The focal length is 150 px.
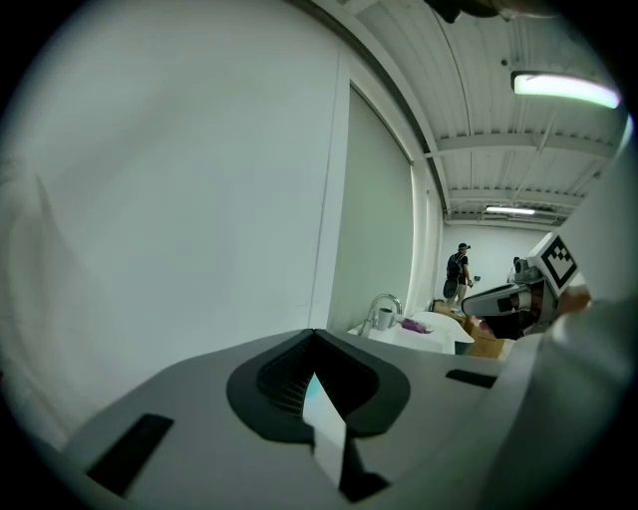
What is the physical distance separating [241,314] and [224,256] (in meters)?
0.15

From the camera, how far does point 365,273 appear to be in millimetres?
1008

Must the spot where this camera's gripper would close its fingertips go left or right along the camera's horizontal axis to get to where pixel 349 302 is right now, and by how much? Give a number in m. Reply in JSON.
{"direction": "right", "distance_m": 0.188}

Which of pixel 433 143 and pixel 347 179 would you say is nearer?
pixel 347 179

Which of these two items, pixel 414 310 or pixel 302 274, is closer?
pixel 302 274

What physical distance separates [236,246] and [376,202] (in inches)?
40.16

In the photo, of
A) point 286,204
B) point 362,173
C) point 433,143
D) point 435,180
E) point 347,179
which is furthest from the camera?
point 435,180

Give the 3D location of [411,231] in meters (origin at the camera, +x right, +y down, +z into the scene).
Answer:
(1.152, -0.306, 1.681)

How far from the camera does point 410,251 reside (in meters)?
1.70

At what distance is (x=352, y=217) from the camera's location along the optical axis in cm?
85.2

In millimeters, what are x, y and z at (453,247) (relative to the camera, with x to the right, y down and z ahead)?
(3643, -234, 3265)

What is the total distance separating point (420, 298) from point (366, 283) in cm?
192.8

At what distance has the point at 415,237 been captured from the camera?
1.67 metres

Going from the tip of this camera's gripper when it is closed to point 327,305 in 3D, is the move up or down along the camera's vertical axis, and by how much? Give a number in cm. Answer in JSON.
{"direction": "down", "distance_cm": 13.2}

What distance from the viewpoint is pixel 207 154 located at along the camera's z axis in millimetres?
248

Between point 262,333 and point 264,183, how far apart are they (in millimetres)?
406

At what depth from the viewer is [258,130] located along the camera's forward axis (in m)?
0.31

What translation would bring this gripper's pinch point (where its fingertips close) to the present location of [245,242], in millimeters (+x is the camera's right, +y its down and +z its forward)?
(-181, -86, 227)

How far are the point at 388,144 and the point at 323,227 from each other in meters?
1.36

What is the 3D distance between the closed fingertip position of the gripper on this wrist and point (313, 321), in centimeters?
44.2

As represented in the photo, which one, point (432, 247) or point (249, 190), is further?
point (432, 247)

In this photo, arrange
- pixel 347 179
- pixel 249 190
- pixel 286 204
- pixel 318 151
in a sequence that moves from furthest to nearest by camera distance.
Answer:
pixel 347 179 → pixel 318 151 → pixel 286 204 → pixel 249 190

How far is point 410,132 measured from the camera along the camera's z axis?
1.18m

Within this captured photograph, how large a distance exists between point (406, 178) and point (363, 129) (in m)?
0.97

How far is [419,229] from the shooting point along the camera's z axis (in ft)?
5.38

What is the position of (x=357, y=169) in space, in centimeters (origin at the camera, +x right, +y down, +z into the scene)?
(24.6, -54.6, 85.6)

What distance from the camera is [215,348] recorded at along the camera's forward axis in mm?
300
